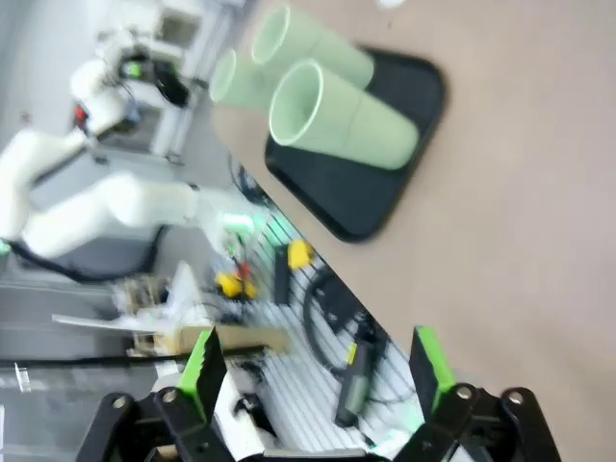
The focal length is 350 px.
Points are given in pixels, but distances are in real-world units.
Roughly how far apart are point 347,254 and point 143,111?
4.005 meters

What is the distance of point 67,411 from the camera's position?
6.904ft

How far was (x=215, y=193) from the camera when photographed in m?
0.901

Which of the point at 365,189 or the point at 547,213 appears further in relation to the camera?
the point at 365,189

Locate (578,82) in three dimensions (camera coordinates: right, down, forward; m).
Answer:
(0.259, -0.155, 0.239)

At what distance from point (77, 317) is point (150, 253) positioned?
1.978 m

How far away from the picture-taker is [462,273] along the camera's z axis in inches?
13.38

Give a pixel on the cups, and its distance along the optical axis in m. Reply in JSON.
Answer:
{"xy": [343, 115], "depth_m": 0.308}

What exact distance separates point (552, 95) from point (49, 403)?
3.275 metres

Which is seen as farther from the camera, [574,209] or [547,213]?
[547,213]

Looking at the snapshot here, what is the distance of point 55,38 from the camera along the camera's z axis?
2.486 m

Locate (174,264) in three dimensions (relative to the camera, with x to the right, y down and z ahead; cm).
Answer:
(-153.3, 24.1, 372.2)

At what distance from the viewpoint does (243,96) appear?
1.634ft

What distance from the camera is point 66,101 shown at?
2.938 meters

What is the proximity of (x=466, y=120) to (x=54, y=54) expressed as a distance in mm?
4096

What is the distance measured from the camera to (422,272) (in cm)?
37.9

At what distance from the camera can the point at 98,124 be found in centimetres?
74.8

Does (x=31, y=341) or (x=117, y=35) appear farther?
(x=31, y=341)
